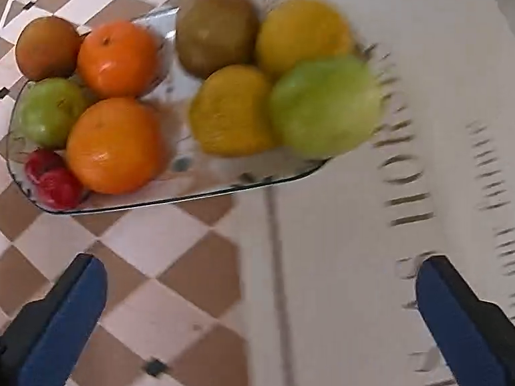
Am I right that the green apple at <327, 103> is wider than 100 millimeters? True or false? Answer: False.
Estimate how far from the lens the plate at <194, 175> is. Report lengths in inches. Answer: 10.6
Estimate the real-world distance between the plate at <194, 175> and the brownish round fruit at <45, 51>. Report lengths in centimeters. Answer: 14.5
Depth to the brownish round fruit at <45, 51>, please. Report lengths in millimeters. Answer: 270
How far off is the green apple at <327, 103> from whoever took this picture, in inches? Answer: 8.0
